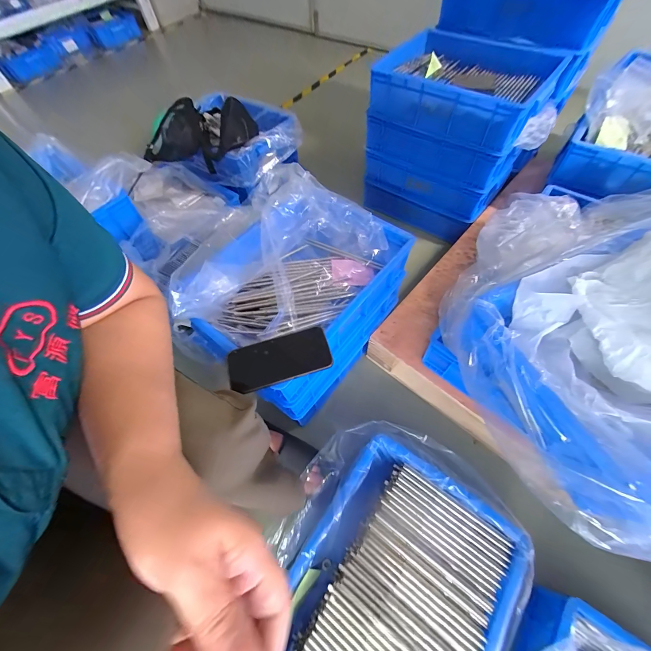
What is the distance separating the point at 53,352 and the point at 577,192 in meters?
1.01

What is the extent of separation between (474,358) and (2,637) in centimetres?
56.4

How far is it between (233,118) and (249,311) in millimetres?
833

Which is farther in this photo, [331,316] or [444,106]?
[444,106]

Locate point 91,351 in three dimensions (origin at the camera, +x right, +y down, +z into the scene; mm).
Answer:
(-192, 22, 244)

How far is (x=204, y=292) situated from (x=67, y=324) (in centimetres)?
29.5

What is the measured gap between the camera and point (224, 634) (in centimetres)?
15.0

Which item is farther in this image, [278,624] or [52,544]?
[52,544]

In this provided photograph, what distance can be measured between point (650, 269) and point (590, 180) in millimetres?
467

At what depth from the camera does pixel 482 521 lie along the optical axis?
1.732 ft

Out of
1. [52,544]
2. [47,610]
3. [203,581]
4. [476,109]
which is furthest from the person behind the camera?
[476,109]

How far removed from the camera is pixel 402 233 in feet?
1.93

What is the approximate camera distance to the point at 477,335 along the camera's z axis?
44.5 cm

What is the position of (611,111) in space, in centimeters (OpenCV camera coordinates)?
(65.5, -49.0, 67.9)

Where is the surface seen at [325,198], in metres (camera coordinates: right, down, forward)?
(0.000, -0.267, 0.625)

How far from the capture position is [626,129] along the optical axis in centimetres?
67.4

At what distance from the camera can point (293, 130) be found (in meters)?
1.08

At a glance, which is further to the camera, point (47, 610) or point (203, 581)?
point (47, 610)

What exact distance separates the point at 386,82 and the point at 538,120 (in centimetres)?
38.1

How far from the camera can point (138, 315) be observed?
0.29 m

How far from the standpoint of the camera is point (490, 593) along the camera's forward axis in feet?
1.59

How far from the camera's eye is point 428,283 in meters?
0.78

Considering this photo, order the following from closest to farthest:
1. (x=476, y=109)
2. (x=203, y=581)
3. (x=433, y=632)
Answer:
(x=203, y=581)
(x=433, y=632)
(x=476, y=109)
